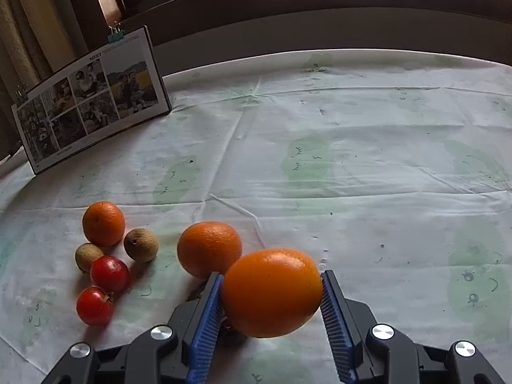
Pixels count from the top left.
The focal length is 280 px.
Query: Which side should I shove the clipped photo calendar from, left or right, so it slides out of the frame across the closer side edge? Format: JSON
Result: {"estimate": "right"}
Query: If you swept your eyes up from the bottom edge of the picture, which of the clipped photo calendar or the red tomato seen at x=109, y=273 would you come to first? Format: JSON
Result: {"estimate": "the red tomato"}
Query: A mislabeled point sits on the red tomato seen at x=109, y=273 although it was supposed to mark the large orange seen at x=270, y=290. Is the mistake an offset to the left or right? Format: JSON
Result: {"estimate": "left"}
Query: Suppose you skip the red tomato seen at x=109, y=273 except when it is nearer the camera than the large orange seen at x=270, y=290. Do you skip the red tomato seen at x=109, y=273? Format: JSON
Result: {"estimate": "yes"}
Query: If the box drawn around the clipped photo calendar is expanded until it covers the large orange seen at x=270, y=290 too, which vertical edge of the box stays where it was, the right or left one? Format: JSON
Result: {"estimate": "left"}
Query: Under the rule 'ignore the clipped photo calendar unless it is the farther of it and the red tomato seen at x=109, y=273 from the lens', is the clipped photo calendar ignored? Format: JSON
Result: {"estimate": "no"}
